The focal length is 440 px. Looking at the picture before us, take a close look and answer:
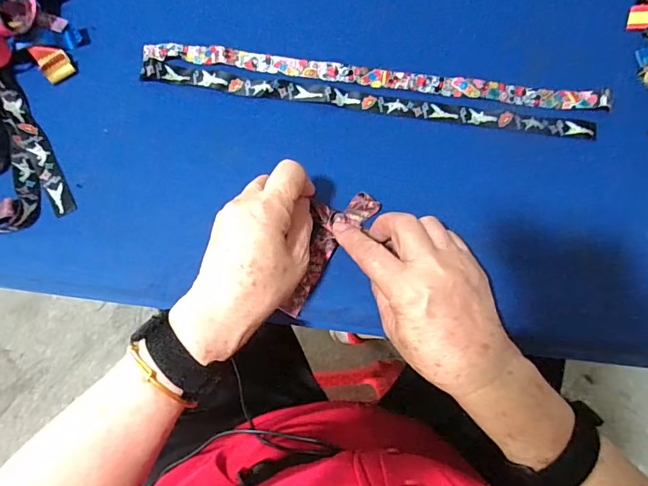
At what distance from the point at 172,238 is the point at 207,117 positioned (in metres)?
0.120

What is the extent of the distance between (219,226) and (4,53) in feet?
0.916

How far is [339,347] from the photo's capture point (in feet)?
3.530

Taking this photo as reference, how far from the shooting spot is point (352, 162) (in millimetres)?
414

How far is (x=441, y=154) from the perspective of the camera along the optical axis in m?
0.418

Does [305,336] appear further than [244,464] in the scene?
Yes

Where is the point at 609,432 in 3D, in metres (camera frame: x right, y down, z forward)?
(0.709, 0.469, 1.096)

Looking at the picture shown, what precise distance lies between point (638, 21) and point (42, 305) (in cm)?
125.5

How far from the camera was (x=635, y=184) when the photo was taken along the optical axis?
0.411 m

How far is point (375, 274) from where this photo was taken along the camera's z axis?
1.089 feet

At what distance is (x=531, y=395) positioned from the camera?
0.304 meters

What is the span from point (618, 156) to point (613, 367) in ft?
2.921

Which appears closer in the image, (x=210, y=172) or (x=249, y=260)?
(x=249, y=260)

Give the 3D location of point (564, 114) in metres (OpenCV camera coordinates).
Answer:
(0.233, -0.124, 0.427)

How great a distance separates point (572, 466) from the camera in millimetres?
300

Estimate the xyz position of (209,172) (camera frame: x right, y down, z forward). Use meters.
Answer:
(-0.107, -0.065, 0.412)

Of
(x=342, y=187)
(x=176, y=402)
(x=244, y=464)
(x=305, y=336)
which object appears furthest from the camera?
(x=305, y=336)

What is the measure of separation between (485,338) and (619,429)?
41.63 inches

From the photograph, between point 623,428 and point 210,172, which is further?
point 623,428

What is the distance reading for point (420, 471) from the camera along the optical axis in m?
0.301

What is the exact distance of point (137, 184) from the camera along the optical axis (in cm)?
40.7

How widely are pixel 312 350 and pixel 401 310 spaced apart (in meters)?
0.788

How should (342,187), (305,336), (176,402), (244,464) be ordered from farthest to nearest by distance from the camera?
(305,336) > (342,187) > (244,464) > (176,402)
